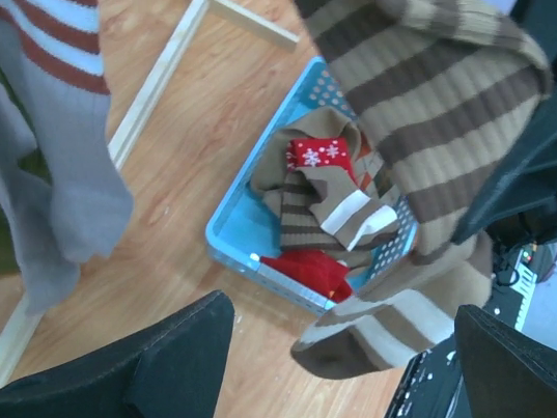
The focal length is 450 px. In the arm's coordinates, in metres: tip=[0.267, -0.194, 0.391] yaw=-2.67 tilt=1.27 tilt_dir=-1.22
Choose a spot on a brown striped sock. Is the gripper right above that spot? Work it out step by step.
Brown striped sock: pixel (439, 68)
Where the gripper would land: (217, 387)
Offset right in the picture: about 0.018 m
Offset up in the picture: about 0.072 m
Picture right, in the arm's axes = (cos(yaw), sin(yaw)) = (cos(-2.67), sin(-2.67)) = (-0.891, -0.454)
Picture up, in the arm's axes = (-sin(yaw), cos(yaw)) = (0.454, -0.891)
Move = offset right * picture right + offset up * picture up = 0.018 * (-0.891, -0.454) + 0.072 * (0.454, -0.891) = (0.017, -0.072) m
Goal = tip + move = (0.267, -0.194) + (0.017, -0.072) = (0.284, -0.266) m
Distance to move = sqrt(0.017^2 + (-0.072)^2) = 0.074 m
Lined up (within 0.02 m)? 0.074 >= 0.02, so no
